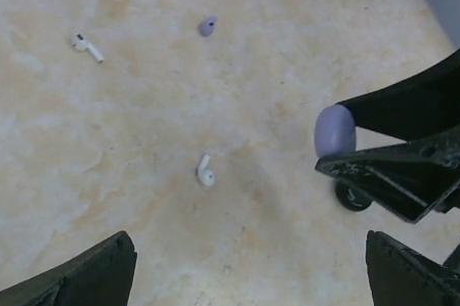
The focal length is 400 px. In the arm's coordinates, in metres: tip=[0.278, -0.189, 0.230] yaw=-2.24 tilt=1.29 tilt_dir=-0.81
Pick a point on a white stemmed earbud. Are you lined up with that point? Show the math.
White stemmed earbud: pixel (80, 44)
Where the gripper would land if it went straight down: (135, 302)
Error right in the picture ~ -0.078 m
Error up in the picture ~ 0.218 m
Picture right, in the arm's axes = (cos(yaw), sin(yaw)) = (cos(-2.24), sin(-2.24)) = (-0.620, -0.784)
Picture up, in the arm's axes = (-sin(yaw), cos(yaw)) = (0.784, -0.620)
Move = error right * picture right + error up * picture up = -0.078 * (-0.620, -0.784) + 0.218 * (0.784, -0.620) = (0.219, -0.074) m
Target = tip + move = (0.278, -0.189) + (0.219, -0.074) = (0.497, -0.263) m
Distance to move = sqrt(0.219**2 + (-0.074)**2) = 0.231 m
Lined up (within 0.02 m)? 0.231 >= 0.02, so no
